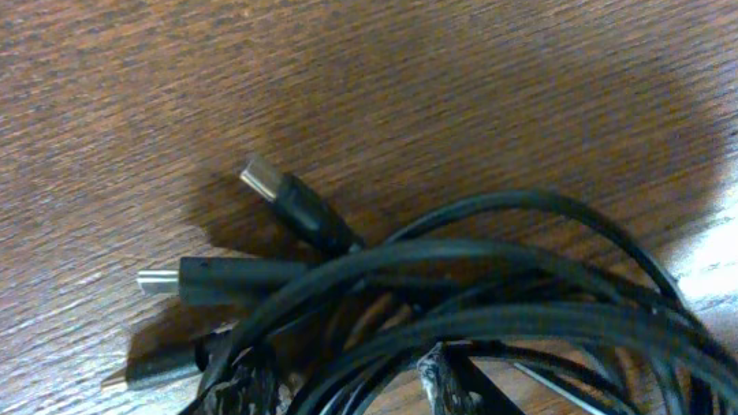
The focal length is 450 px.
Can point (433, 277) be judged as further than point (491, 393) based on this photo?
Yes

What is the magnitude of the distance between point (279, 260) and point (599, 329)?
0.066 m

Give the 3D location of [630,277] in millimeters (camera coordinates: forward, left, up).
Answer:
(107, -63, -17)

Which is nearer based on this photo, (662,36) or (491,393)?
(491,393)

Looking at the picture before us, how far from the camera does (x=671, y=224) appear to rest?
0.106 m

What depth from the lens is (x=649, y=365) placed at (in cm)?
10.8

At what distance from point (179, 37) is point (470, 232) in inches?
2.80

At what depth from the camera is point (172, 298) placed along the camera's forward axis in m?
0.092

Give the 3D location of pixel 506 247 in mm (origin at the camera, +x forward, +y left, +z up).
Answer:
(93, -29, -8)

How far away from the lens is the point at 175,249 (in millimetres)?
90

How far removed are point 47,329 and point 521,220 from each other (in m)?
0.103

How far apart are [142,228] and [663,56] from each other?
4.62 inches

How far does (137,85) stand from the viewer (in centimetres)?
8.4

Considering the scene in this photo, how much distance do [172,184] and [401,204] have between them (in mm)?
47

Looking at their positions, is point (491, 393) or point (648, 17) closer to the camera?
point (491, 393)

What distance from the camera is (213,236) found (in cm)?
9.1

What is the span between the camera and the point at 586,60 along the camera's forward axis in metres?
0.096

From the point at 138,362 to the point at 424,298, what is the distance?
0.205 feet

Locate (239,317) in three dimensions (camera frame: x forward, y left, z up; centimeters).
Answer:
(9.5, 2.8, -2.4)

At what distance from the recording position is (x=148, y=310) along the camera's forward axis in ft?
0.301

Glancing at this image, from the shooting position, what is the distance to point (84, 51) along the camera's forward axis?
0.081 metres
